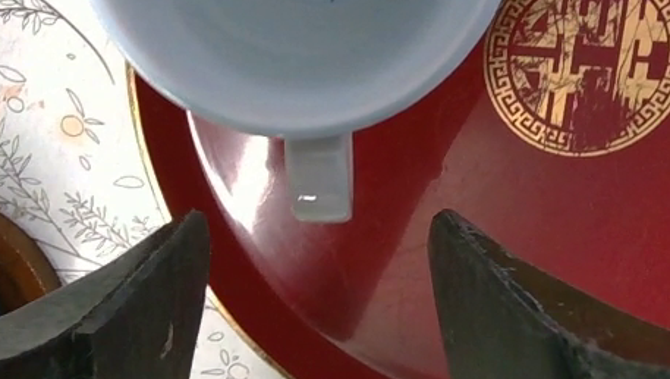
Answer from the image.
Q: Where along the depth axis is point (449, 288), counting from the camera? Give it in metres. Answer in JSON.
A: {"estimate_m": 0.127}
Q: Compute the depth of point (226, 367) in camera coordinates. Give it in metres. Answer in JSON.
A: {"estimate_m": 0.259}
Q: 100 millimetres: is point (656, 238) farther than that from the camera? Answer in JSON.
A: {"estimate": true}
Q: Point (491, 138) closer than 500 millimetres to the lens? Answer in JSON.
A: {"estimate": true}
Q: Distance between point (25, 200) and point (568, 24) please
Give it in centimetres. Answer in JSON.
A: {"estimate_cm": 20.8}
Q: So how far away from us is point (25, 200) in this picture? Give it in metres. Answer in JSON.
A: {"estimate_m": 0.240}
